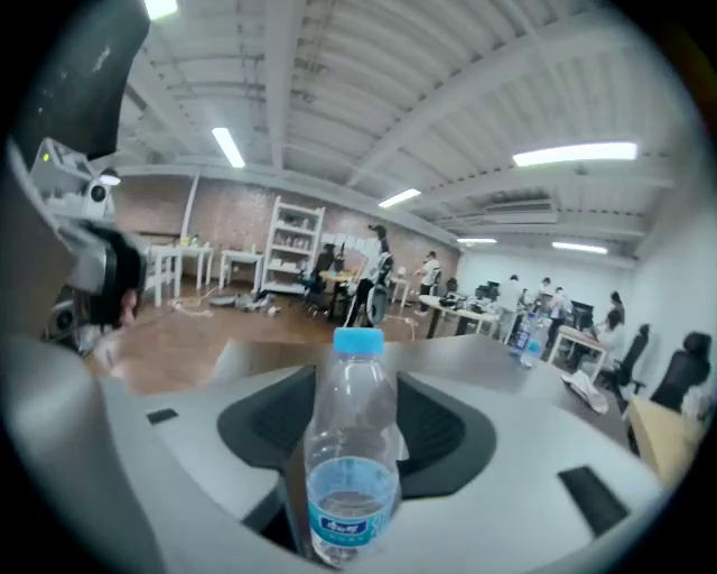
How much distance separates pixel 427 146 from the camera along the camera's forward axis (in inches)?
82.34

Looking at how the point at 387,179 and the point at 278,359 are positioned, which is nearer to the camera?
the point at 278,359

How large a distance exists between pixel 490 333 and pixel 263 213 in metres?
5.890

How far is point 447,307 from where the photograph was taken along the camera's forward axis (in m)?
1.608

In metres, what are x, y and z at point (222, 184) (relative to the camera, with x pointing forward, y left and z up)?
(3.020, 3.284, 2.427)

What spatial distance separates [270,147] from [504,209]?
4.875 metres

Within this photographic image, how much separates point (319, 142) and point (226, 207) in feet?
8.533

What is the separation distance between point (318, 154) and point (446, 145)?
2.001m

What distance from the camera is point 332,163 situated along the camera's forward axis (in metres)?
3.150

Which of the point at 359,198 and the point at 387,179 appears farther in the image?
the point at 359,198

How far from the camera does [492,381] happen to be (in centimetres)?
40.1

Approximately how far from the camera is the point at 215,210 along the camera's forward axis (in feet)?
10.056

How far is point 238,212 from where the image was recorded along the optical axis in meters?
3.287

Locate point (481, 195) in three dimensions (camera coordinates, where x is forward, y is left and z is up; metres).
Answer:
(2.909, -2.605, 1.932)

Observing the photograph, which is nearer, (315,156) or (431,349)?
(431,349)

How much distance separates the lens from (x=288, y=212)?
3612 mm

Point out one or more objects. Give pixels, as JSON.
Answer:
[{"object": "clear plastic bottle", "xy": [351, 453]}]

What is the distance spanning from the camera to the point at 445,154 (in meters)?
2.143
